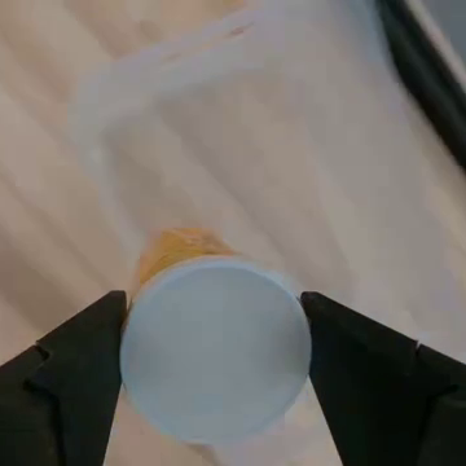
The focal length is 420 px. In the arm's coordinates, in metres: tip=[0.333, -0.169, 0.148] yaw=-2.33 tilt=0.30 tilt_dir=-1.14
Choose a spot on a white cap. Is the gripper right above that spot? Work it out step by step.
White cap: pixel (214, 342)
Going straight down, the gripper lands at: (218, 306)
Error right in the image ≈ -0.004 m
Error up in the image ≈ -0.004 m
Image right, in the arm's axes = (cos(yaw), sin(yaw)) = (cos(-2.33), sin(-2.33)) = (-0.688, -0.725)
Image up, in the arm's axes = (-sin(yaw), cos(yaw)) = (0.725, -0.688)
Move = error right * image right + error up * image up = -0.004 * (-0.688, -0.725) + (-0.004) * (0.725, -0.688) = (0.000, 0.006) m
Goal = tip + move = (0.333, -0.169) + (0.000, 0.006) = (0.333, -0.163) m
Length of the move = sqrt(0.000^2 + 0.006^2) = 0.006 m
Lined up (within 0.02 m)? 0.006 < 0.02, so yes
